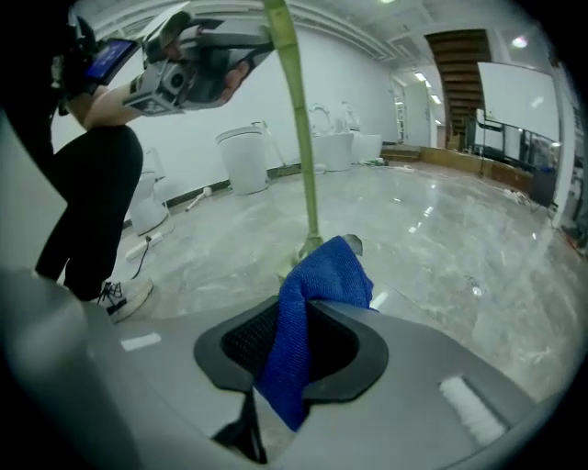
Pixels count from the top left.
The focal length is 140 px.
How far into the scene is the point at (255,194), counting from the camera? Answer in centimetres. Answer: The depth is 96.9 cm.
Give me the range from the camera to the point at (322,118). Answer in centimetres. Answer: 134.0 cm from the camera.
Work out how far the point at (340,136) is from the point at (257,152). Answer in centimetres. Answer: Around 83.3 cm, point to point.
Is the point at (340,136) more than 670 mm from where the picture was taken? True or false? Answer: True
